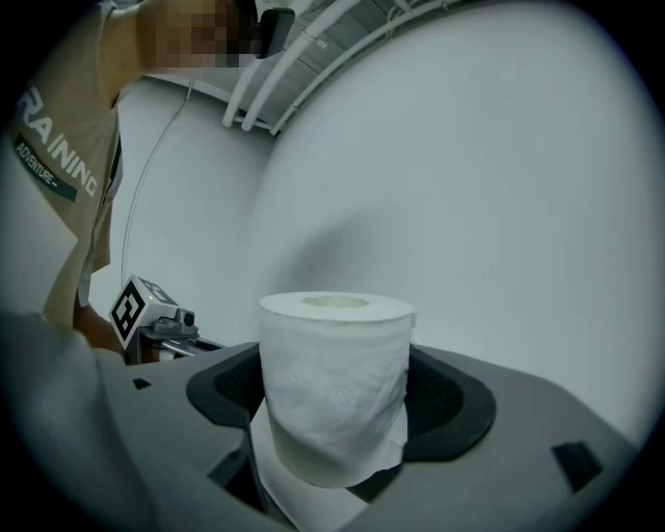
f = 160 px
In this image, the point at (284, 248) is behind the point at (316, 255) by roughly 0.129m.
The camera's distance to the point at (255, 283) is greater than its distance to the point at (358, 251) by 0.371m.
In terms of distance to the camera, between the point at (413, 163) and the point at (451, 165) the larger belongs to the point at (413, 163).
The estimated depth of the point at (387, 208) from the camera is 0.231m.
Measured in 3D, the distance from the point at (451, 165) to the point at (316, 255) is 0.290m.
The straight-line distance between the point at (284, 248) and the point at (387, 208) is 0.339m.
